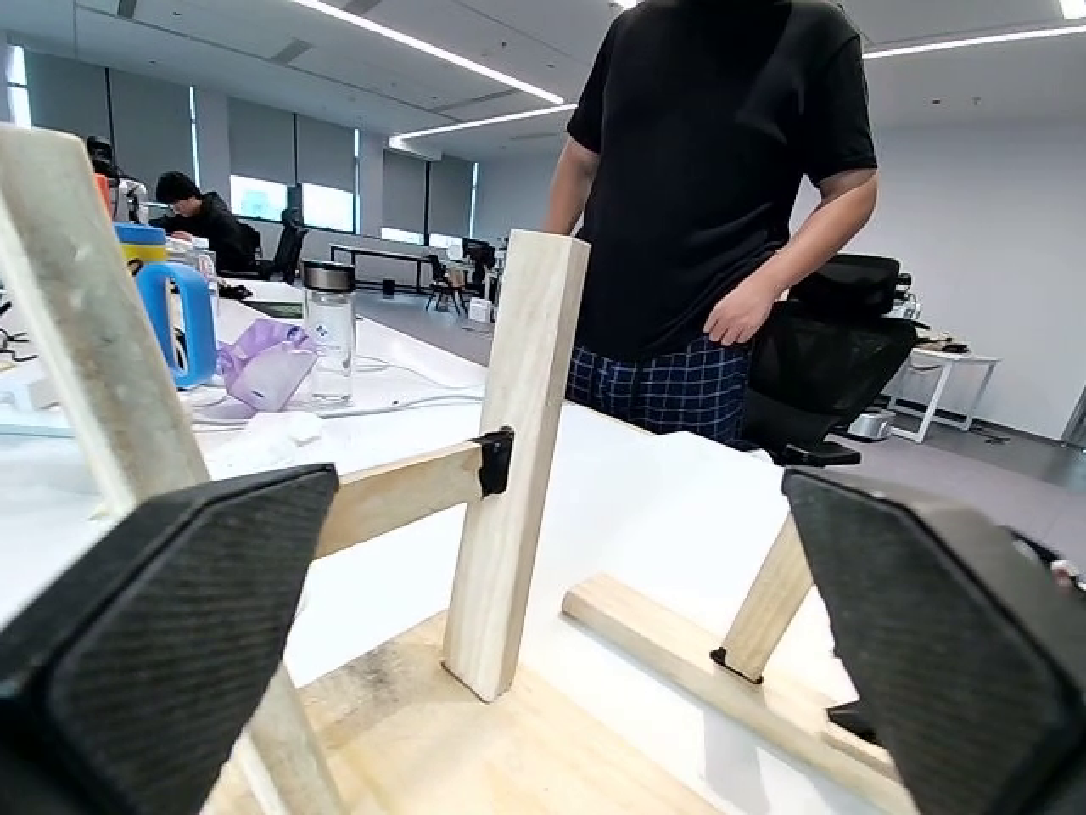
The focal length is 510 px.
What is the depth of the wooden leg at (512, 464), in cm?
23.8
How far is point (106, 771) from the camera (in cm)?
4.4
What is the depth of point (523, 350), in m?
0.238
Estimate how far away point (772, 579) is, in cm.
25.6
